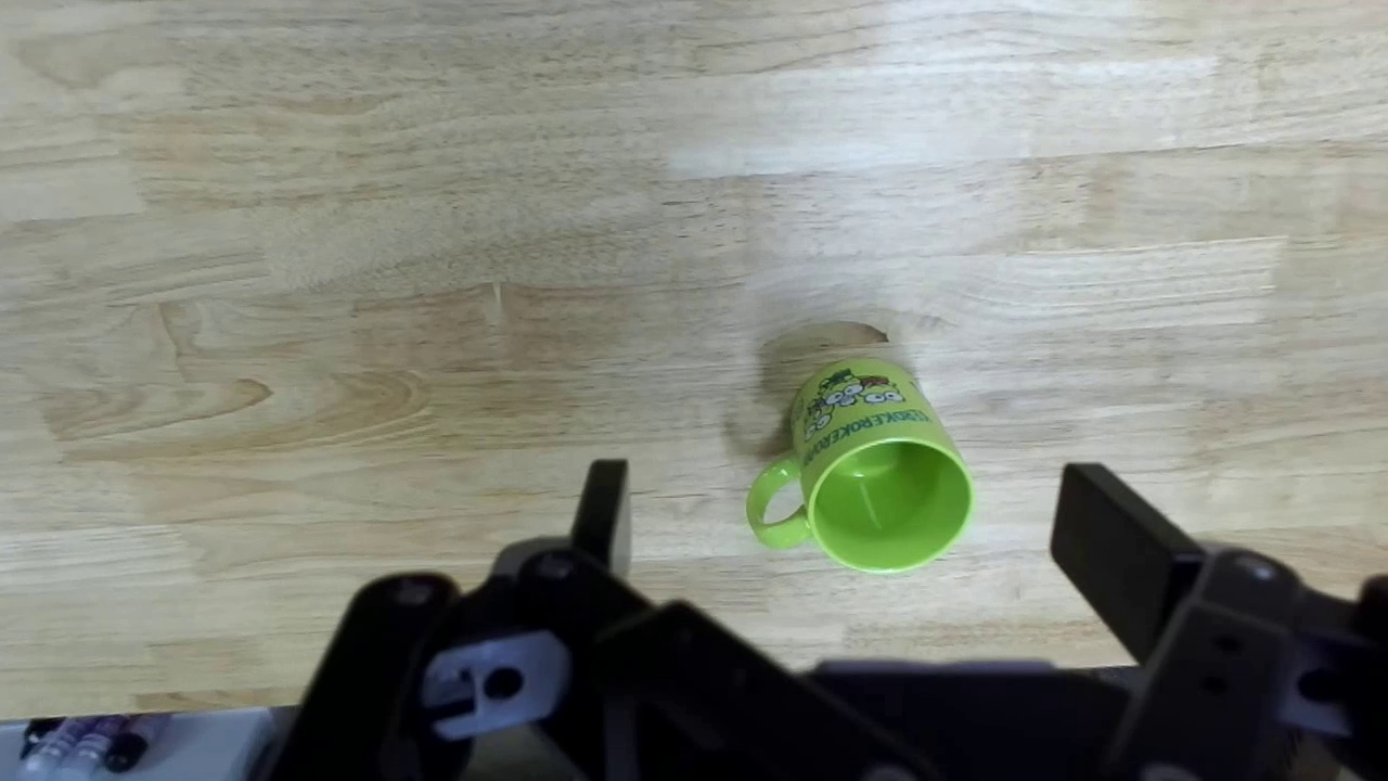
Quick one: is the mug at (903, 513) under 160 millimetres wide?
yes
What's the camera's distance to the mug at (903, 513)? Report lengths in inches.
approx. 18.1 inches
